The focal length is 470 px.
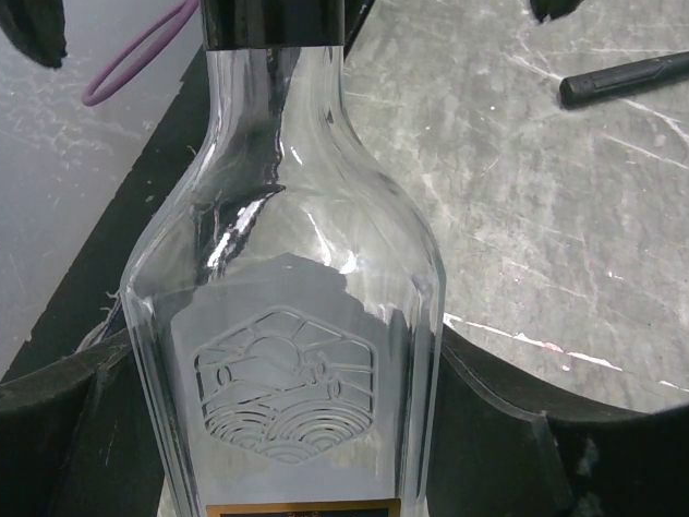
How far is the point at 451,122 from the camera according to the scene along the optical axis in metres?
0.324

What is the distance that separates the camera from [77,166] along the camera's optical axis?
363 millimetres

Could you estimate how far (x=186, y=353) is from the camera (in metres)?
0.087

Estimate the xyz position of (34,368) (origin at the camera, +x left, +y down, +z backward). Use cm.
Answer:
(20.0, 7.1, -29.0)

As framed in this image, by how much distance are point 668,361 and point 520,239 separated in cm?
9.3

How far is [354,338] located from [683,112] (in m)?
0.309

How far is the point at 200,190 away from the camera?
0.086 meters

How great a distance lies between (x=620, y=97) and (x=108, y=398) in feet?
1.113

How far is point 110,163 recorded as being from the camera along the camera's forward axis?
0.358 m

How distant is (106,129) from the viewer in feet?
1.232

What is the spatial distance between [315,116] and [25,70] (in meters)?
0.484

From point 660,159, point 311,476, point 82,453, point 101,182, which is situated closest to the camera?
point 82,453

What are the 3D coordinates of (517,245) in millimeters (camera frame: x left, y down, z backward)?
(-99, -7, -278)

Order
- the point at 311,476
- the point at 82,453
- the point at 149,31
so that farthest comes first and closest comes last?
the point at 149,31
the point at 311,476
the point at 82,453

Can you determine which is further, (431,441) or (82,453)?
(431,441)

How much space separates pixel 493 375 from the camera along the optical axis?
89 mm

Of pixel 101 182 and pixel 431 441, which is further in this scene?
pixel 101 182

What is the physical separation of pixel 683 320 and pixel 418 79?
222mm

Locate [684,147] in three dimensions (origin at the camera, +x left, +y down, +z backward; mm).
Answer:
(-199, -65, -287)

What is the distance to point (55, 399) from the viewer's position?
0.071 metres

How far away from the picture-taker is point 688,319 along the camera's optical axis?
0.810 feet

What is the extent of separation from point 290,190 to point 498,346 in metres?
0.202

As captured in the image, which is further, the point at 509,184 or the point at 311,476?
the point at 509,184
